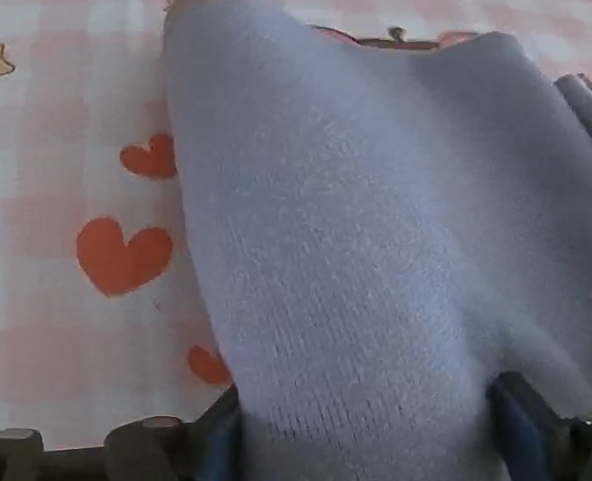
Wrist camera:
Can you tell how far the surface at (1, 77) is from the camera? 26.7 cm.
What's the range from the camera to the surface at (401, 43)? 34.3 cm.
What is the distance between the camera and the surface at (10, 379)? 18.7 cm.
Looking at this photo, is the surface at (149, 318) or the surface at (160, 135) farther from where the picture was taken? The surface at (160, 135).
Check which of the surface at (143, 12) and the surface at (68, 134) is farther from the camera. The surface at (143, 12).
